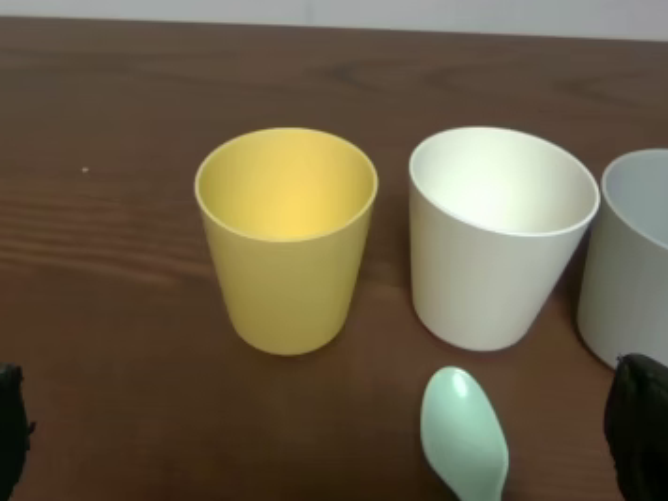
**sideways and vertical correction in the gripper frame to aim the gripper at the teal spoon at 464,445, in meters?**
The gripper should go 0.063 meters right and 0.126 meters down.

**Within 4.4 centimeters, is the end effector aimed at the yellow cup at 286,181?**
No

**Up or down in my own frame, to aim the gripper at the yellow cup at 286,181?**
Shift down.

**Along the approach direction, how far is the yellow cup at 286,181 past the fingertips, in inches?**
Something like 7.6 inches.

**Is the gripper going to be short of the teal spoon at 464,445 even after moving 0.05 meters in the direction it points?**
Yes

